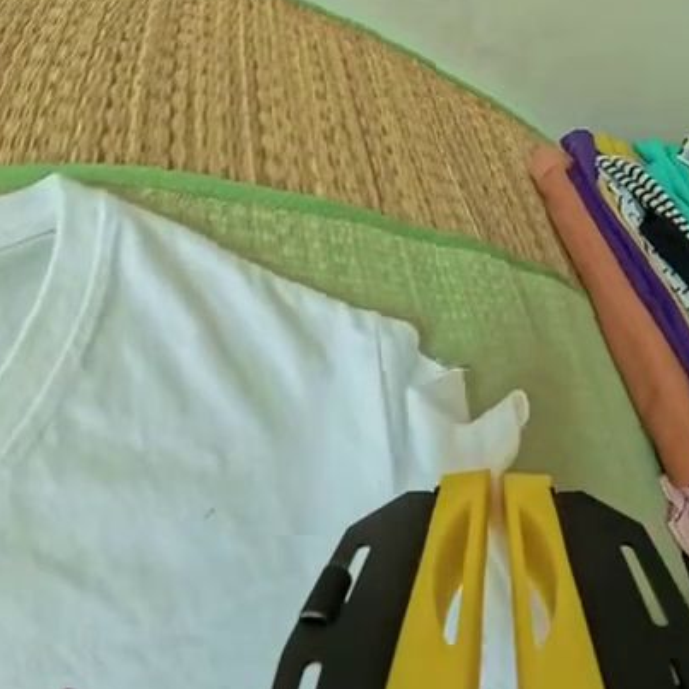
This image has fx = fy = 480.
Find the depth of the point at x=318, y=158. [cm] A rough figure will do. 41
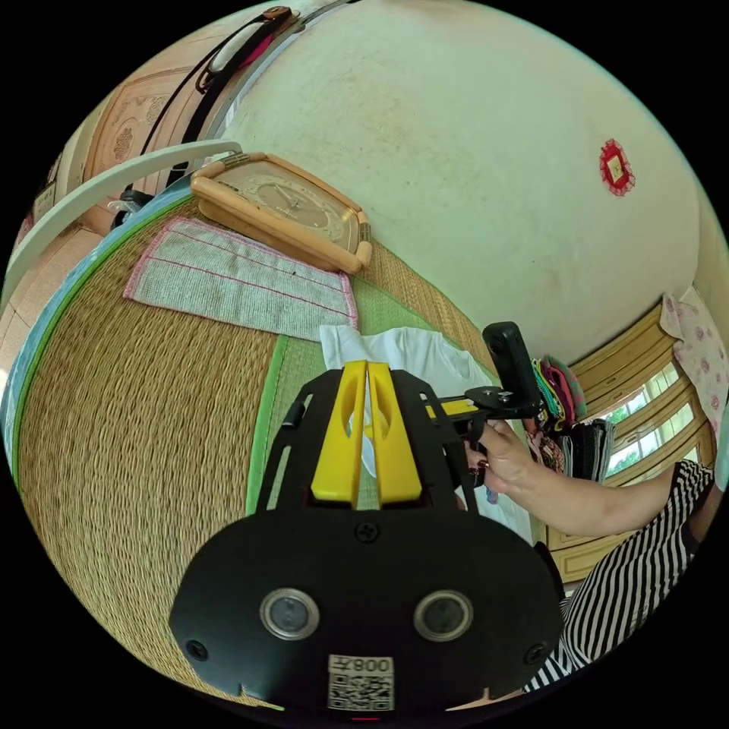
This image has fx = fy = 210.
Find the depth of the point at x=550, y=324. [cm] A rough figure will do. 115
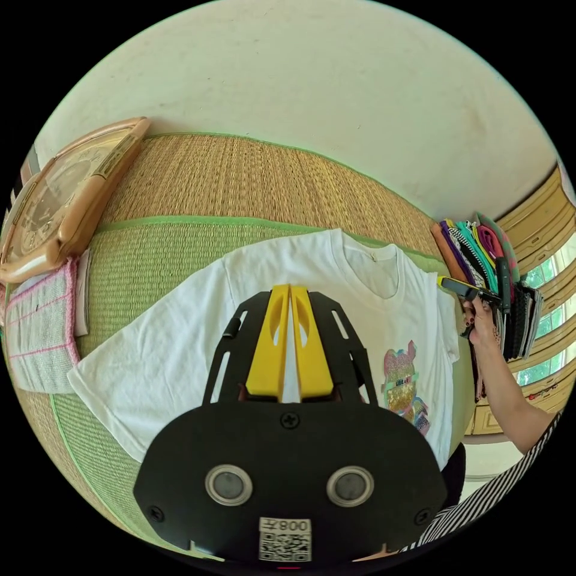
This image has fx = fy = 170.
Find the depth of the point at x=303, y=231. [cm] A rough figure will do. 31
